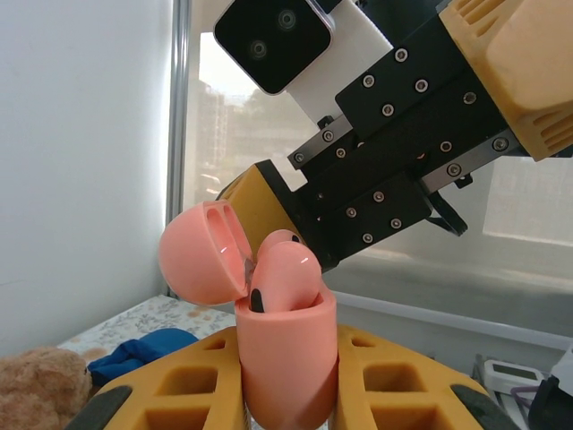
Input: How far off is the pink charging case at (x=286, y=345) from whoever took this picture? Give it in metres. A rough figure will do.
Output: 0.07 m.
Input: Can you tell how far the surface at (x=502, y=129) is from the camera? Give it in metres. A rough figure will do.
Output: Estimated at 0.14 m.
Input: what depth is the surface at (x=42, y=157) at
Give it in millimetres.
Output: The depth is 600 mm.
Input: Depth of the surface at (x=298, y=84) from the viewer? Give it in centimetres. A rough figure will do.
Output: That's 17 cm.
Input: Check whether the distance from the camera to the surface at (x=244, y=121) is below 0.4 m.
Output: nope
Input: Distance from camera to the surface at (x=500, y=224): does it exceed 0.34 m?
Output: yep
